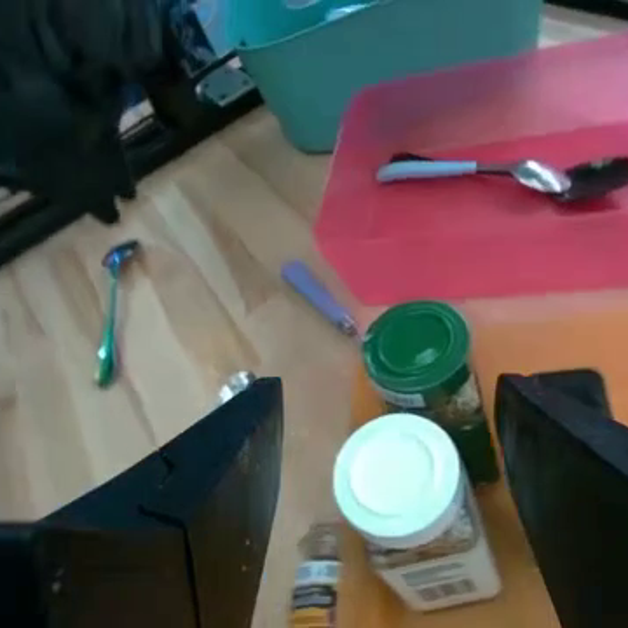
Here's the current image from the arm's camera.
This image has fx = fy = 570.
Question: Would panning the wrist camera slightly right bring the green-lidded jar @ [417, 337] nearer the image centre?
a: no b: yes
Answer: b

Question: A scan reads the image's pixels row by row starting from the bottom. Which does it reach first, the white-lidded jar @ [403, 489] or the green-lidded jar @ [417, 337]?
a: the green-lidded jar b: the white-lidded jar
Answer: b

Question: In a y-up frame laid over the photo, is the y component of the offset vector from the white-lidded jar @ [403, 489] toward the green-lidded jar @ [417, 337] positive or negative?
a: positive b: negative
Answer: a

